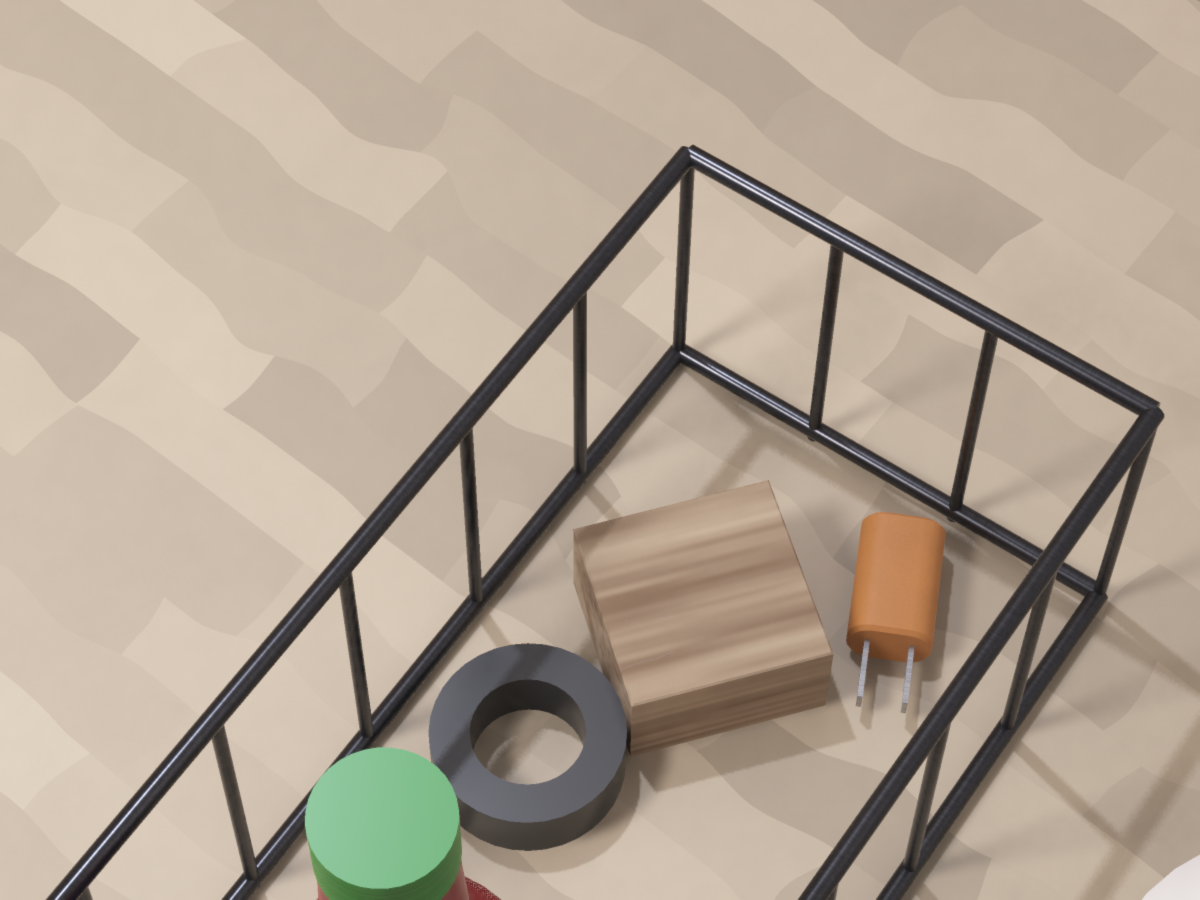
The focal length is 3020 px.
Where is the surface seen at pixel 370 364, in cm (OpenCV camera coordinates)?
(-7.0, -2.6, 91.7)

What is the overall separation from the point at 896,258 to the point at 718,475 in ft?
0.38

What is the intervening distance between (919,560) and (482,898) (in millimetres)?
249

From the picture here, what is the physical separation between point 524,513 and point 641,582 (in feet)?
0.20

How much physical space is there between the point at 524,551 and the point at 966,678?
0.578ft

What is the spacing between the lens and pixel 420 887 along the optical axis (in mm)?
586

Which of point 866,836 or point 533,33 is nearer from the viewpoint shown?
point 866,836

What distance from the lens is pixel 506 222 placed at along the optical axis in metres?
0.94

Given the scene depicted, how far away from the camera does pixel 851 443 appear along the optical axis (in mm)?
895

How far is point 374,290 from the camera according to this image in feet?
3.05

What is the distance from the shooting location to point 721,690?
2.721 feet

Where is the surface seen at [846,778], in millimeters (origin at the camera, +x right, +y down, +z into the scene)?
(69, 92, 847)

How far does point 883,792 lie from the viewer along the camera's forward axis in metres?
0.73

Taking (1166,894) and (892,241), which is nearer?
(1166,894)

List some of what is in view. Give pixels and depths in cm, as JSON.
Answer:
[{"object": "charger", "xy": [895, 592], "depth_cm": 85.6}]

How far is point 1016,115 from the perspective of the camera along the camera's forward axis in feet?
3.17

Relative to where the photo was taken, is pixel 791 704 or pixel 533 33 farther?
pixel 533 33

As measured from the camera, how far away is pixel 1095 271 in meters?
0.94
